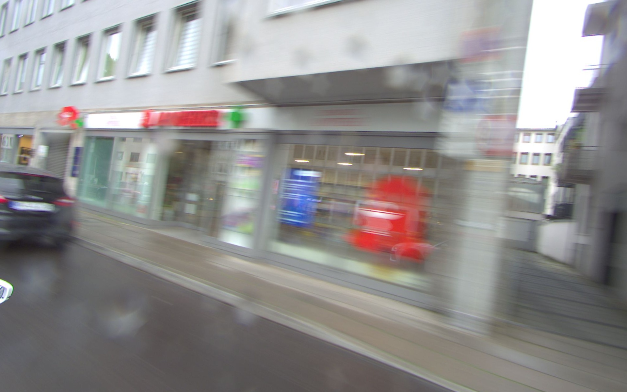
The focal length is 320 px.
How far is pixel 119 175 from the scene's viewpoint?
11258 millimetres

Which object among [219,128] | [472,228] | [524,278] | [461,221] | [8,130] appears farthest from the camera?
[8,130]

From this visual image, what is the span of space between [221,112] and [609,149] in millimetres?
13038

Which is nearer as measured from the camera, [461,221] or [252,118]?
[461,221]

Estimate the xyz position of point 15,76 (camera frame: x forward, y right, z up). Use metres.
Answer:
(16.14, -14.98, 6.18)

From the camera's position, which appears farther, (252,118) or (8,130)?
(8,130)

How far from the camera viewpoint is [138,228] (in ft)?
31.0

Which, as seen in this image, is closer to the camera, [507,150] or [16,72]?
[507,150]

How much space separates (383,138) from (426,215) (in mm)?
6272

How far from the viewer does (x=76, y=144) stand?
1208 cm

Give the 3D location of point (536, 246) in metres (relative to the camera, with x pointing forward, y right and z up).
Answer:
(24.63, 16.91, -3.06)

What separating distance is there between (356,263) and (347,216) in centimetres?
128

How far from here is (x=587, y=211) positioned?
549 inches

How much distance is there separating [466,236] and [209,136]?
651 cm

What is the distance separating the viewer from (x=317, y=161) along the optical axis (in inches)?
465

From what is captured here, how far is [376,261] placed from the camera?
6528mm

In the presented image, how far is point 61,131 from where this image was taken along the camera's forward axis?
12717 mm

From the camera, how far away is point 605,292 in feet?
31.2

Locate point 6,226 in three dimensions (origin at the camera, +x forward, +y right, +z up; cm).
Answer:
(534, -511, -34)

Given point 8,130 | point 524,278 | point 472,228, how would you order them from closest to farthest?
point 472,228
point 524,278
point 8,130

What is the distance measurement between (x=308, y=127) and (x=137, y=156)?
8.29 meters

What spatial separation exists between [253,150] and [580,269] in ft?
45.6

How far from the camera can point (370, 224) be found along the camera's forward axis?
5910 millimetres
